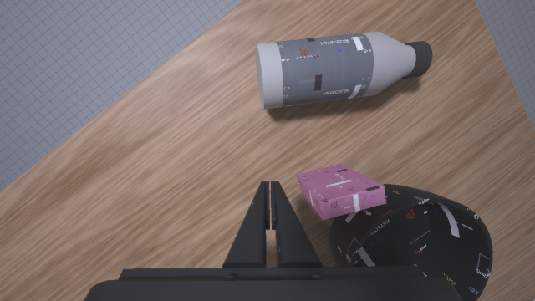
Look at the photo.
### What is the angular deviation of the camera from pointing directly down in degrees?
around 11°

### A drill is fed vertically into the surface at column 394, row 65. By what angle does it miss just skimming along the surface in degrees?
around 62°

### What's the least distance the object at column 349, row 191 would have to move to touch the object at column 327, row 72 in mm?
around 66 mm

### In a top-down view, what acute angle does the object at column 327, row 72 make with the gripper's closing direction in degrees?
around 7°

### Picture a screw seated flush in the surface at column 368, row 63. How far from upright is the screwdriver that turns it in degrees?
around 4°

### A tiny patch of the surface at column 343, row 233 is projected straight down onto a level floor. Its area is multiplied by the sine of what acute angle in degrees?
around 6°

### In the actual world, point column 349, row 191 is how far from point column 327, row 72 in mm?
around 91 mm

